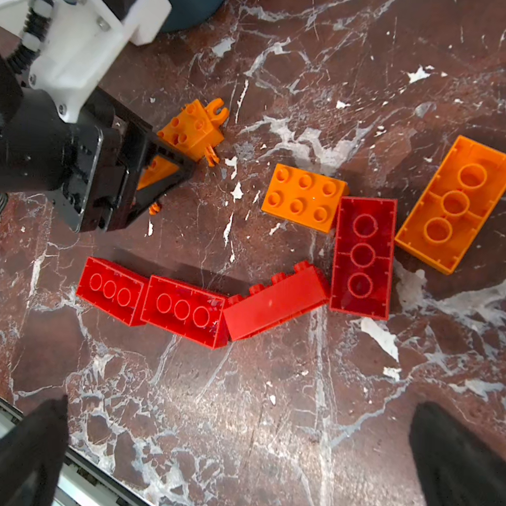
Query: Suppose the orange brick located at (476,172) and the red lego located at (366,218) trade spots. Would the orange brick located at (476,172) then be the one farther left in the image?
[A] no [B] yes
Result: B
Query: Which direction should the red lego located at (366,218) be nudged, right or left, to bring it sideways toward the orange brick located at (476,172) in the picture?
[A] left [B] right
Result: B
